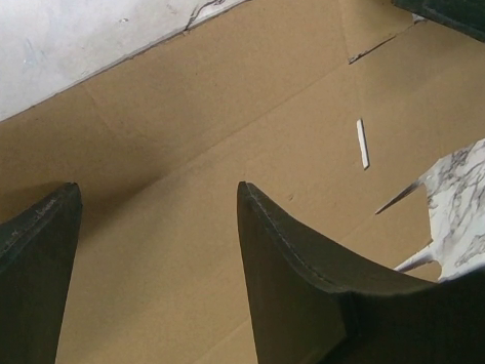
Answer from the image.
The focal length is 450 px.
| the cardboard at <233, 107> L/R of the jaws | Right |
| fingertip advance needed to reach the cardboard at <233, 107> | 1.7 inches |
